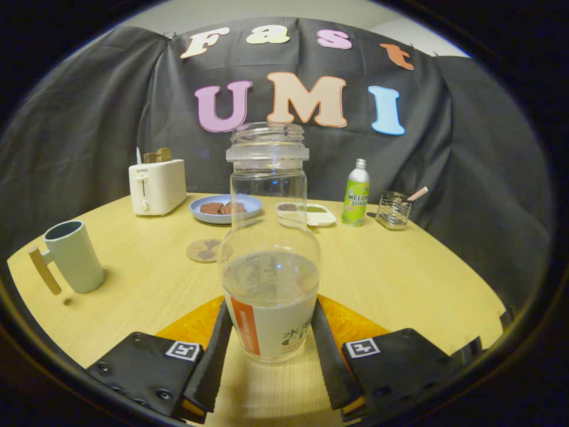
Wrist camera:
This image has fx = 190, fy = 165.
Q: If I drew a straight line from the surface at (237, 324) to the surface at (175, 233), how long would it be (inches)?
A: 13.3 in
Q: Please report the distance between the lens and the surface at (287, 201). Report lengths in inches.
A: 3.6 in
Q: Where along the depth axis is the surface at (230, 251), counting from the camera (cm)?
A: 9.6 cm
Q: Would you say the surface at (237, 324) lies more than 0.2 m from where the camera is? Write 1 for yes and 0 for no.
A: 0
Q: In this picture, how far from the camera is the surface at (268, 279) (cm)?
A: 9.0 cm
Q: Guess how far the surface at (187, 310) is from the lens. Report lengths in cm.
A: 18.1 cm
